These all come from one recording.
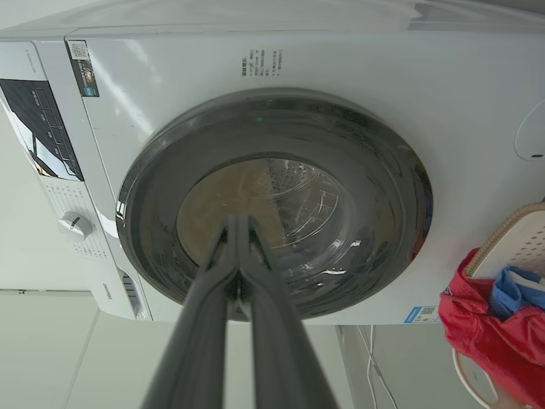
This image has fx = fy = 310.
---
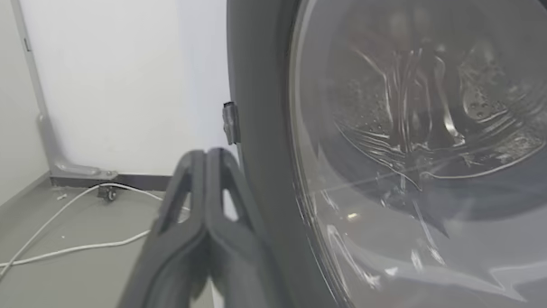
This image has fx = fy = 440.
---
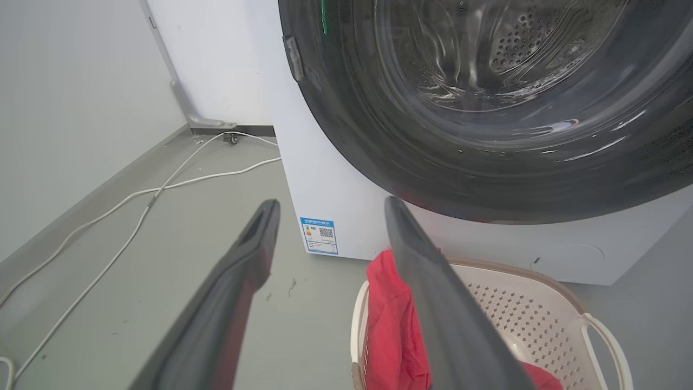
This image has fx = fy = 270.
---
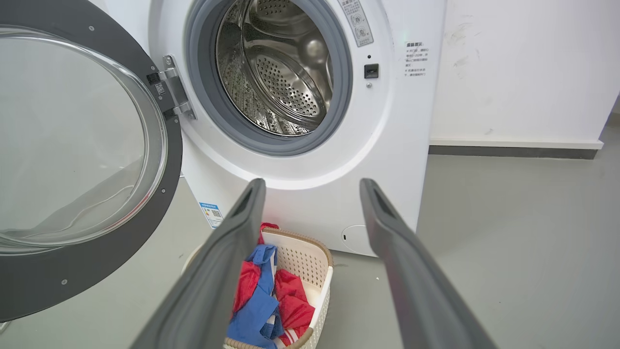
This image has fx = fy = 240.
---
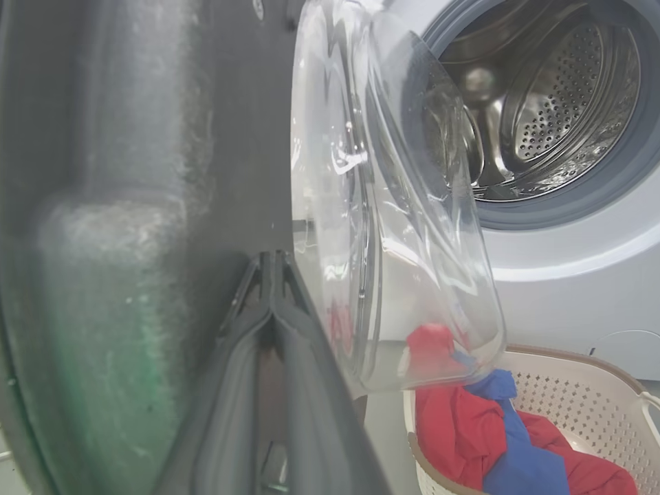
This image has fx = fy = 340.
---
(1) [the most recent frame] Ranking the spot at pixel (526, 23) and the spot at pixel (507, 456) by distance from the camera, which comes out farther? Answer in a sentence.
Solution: The more distant is the spot at pixel (507, 456).
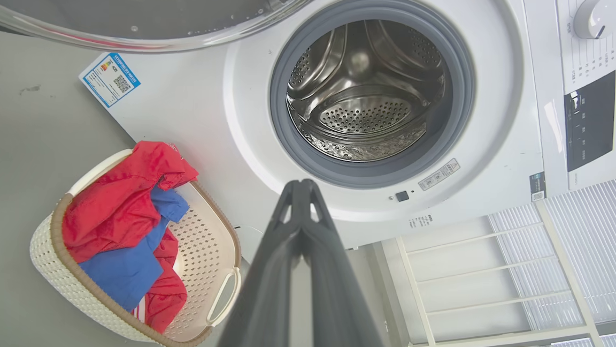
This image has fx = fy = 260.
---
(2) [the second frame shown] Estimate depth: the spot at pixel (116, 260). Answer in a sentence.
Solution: I'd say 101.1 cm.
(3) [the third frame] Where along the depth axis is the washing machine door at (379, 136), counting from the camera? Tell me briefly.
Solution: Looks like 34.5 cm.
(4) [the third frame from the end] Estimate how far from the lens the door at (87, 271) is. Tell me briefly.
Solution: 39.2 cm or so.
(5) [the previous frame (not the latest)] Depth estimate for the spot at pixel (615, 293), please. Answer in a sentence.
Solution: It's roughly 54.2 cm from the lens.
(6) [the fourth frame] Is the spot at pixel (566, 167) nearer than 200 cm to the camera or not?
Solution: yes
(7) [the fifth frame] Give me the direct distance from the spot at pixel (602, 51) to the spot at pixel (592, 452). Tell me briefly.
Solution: approx 54.6 cm
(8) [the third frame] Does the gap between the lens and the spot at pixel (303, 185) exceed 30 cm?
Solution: yes
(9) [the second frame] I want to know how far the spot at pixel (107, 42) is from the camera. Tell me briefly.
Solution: Approximately 112.5 cm.
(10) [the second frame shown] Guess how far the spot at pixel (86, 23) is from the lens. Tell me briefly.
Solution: 111.2 cm.
